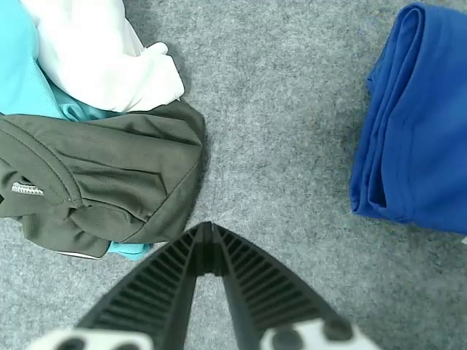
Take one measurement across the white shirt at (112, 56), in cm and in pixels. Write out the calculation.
True span: about 8.8 cm
Endpoints: (38, 56), (168, 56)
Apparent span = 168 - 38 = 130 px
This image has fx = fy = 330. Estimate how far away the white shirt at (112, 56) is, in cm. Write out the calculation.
Depth = focal length * true span / apparent span = 330 * 8.8 / 130 = 22.3 cm
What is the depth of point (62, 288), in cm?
27.4
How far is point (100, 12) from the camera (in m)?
0.232
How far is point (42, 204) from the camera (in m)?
0.224
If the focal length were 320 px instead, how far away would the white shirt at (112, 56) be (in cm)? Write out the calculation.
Depth = focal length * true span / apparent span = 320 * 8.8 / 130 = 21.7 cm
